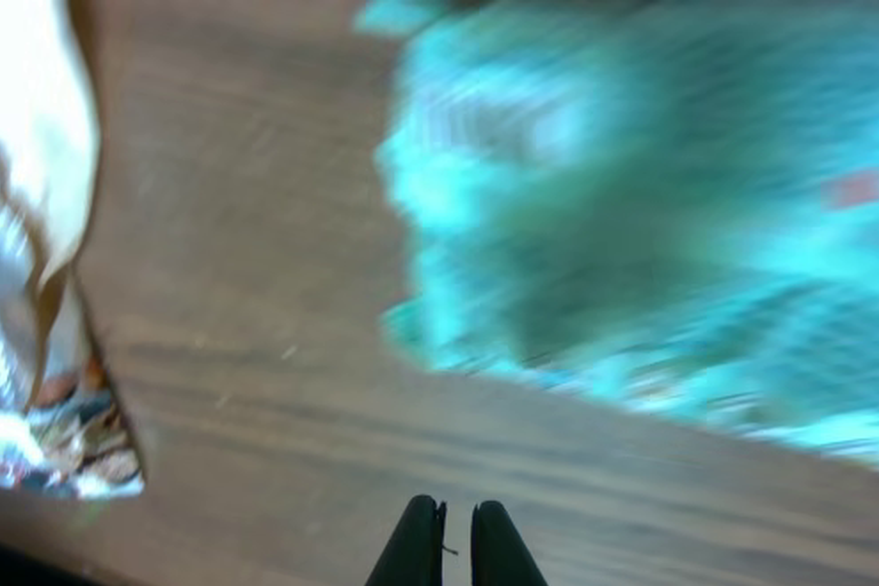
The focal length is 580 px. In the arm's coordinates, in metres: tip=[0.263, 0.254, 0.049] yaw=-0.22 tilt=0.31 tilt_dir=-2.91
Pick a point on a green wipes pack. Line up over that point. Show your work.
Green wipes pack: at (718, 192)
Where the gripper would land: (532, 359)
Error right in the image ~ 0.031 m
Error up in the image ~ 0.043 m
Image right, in the arm's axes = (cos(yaw), sin(yaw)) = (cos(-0.22), sin(-0.22)) = (0.976, -0.218)
Image up, in the arm's axes = (-sin(yaw), cos(yaw)) = (0.218, 0.976)
Move = error right * image right + error up * image up = 0.031 * (0.976, -0.218) + 0.043 * (0.218, 0.976) = (0.040, 0.035) m
Target = tip + move = (0.263, 0.254) + (0.040, 0.035) = (0.303, 0.289) m
Length of the move = sqrt(0.040**2 + 0.035**2) = 0.053 m
Lined up already (within 0.02 m)? 0.053 >= 0.02, so no
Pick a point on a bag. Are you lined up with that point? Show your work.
Bag: at (20, 425)
Where the gripper would land: (532, 359)
Error right in the image ~ -0.172 m
Error up in the image ~ -0.055 m
Image right, in the arm's axes = (cos(yaw), sin(yaw)) = (cos(-0.22), sin(-0.22)) = (0.976, -0.218)
Image up, in the arm's axes = (-sin(yaw), cos(yaw)) = (0.218, 0.976)
Move = error right * image right + error up * image up = -0.172 * (0.976, -0.218) + (-0.055) * (0.218, 0.976) = (-0.180, -0.016) m
Target = tip + move = (0.263, 0.254) + (-0.180, -0.016) = (0.083, 0.238) m
Length of the move = sqrt((-0.180)**2 + (-0.016)**2) = 0.181 m
Lined up (within 0.02 m)? 0.181 >= 0.02, so no
